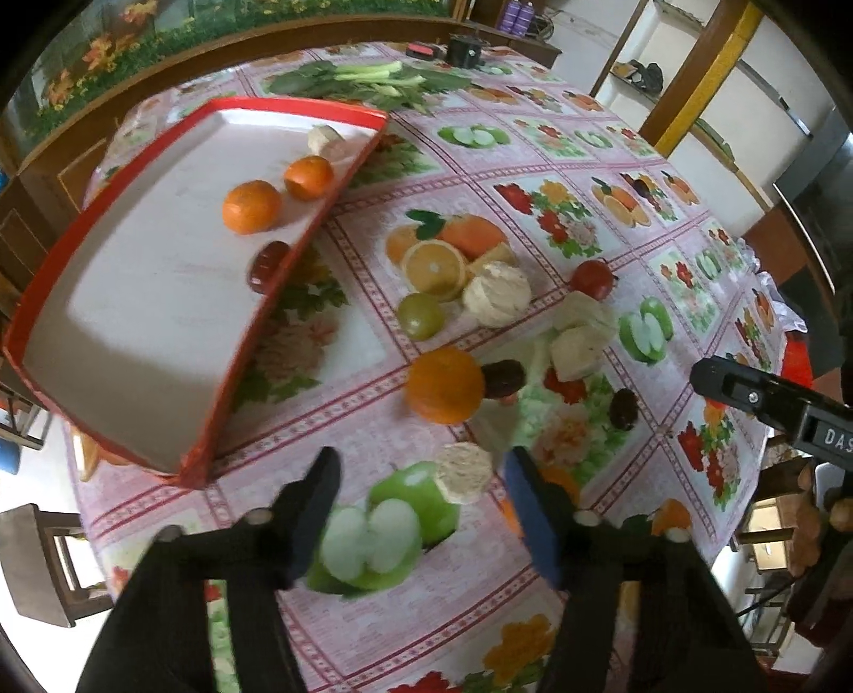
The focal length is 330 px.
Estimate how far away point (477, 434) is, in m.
0.16
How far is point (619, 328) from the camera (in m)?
0.21
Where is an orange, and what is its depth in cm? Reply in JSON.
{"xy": [253, 205], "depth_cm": 14.8}
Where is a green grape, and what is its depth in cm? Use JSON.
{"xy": [419, 314], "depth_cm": 16.0}
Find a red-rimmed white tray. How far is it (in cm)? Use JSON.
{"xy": [161, 373], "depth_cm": 12.8}
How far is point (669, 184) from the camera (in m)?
0.35
